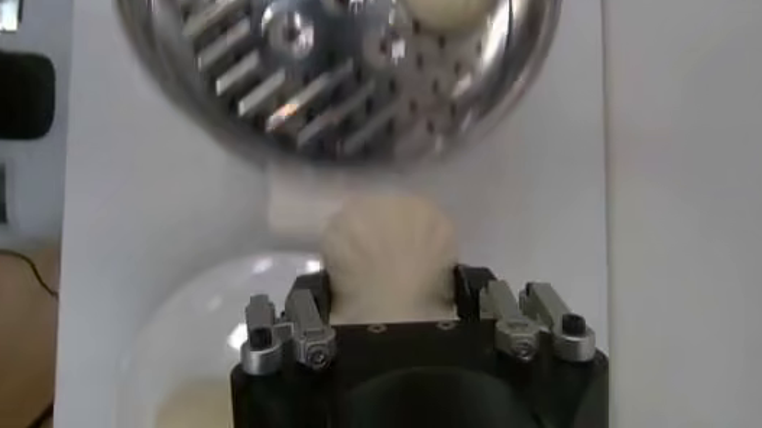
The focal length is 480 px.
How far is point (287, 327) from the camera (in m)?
0.159
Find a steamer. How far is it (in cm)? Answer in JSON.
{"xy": [252, 84], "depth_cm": 36.1}
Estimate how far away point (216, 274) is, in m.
0.470
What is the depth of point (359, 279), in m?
0.225
